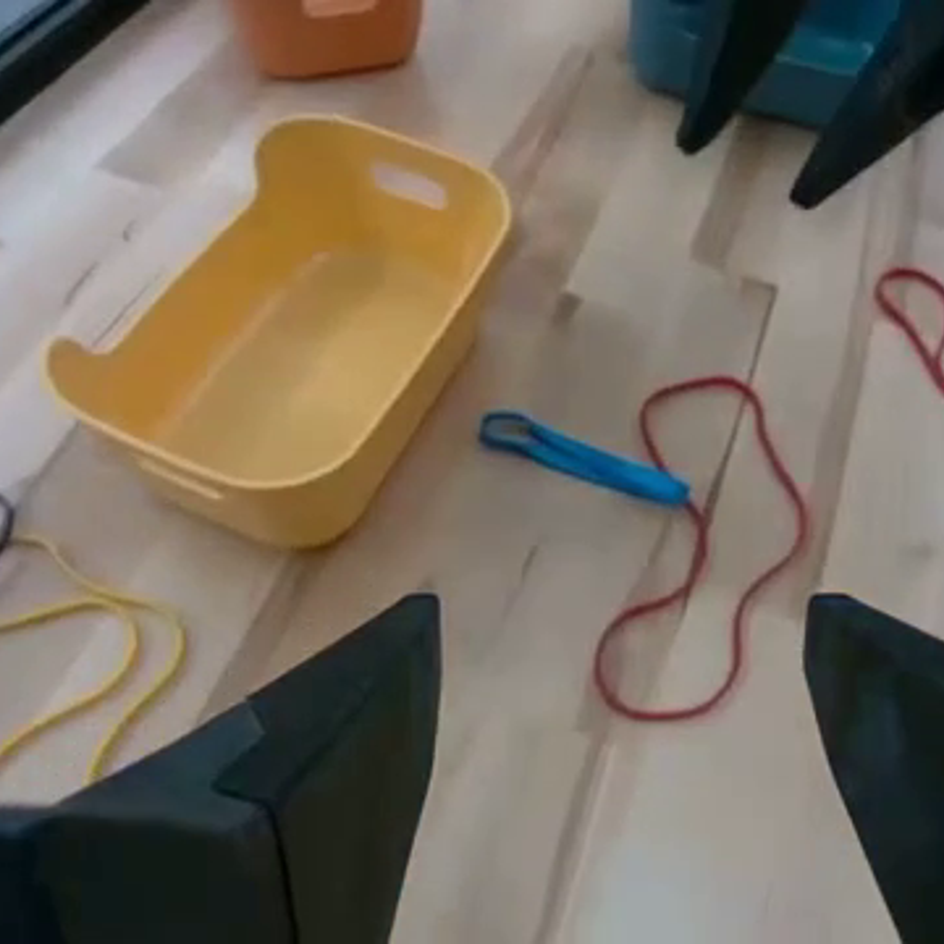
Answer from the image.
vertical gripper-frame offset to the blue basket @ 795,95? 9.2 cm up
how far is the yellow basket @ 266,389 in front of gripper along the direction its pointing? 21.4 cm
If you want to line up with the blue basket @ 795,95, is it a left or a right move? right
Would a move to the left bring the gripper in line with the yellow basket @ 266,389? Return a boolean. true
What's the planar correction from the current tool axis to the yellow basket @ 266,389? 11.7 cm left / 2.1 cm down
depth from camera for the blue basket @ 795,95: 42.2 cm
